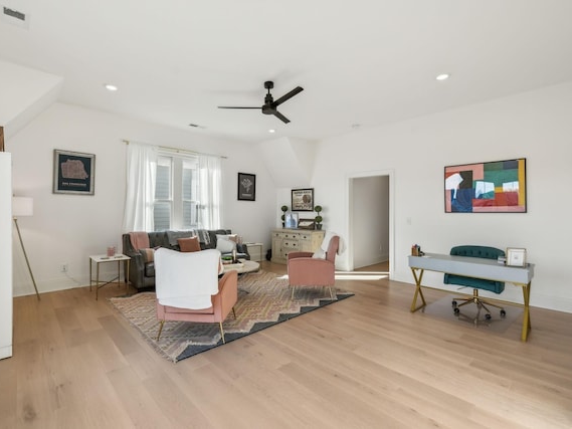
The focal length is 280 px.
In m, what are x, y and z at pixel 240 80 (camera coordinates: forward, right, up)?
(3.62, -0.59, 1.72)

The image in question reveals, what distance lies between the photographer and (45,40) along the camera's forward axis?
9.11 feet

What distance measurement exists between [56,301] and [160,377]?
2811 millimetres

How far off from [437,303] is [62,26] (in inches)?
217

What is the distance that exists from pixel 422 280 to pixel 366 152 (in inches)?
107

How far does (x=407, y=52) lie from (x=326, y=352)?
10.4ft

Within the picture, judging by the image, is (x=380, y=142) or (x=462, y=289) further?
(x=380, y=142)

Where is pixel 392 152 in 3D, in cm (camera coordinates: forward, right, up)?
(557, 204, 121)

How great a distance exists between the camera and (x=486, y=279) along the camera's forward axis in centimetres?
361

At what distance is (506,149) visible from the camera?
434 cm

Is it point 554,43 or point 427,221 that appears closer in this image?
point 554,43

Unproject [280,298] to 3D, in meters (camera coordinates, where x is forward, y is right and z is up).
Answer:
(4.27, -0.09, -1.27)

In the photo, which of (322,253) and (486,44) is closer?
(486,44)

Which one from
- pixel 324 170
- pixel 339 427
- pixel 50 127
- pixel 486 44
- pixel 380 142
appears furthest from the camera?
pixel 324 170

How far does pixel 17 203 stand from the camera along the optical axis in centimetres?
358

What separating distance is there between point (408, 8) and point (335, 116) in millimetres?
2702

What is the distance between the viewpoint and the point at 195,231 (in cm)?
574

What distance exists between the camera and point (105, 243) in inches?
195

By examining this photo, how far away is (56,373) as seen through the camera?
2.23 meters

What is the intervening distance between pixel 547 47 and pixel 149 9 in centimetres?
391

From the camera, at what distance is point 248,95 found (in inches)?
162

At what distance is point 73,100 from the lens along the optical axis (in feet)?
14.3

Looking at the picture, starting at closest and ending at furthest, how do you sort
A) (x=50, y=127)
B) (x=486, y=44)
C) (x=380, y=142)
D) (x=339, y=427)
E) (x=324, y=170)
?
(x=339, y=427) < (x=486, y=44) < (x=50, y=127) < (x=380, y=142) < (x=324, y=170)
